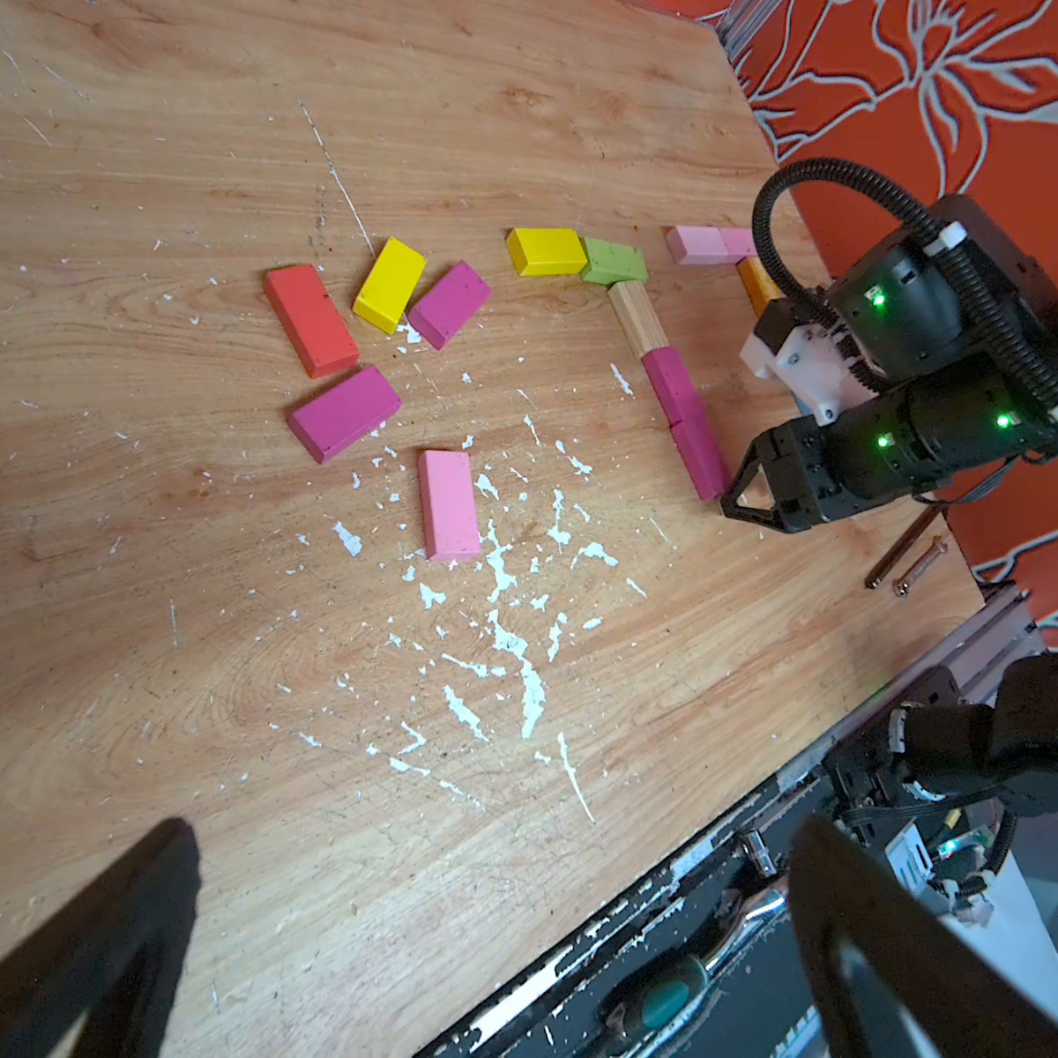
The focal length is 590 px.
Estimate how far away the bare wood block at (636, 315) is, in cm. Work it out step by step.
True size ≈ 5.8 cm
Edges: (621, 281), (652, 350)
Size in pixels = √((652 - 621)² + (350 - 281)²) = 76 px
Depth = focal length × true size / size in pixels = 590 × 5.8 / 76 = 45.0 cm
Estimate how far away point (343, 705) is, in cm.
30.0
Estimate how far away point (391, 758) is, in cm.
30.3
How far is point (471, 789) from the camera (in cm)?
31.6
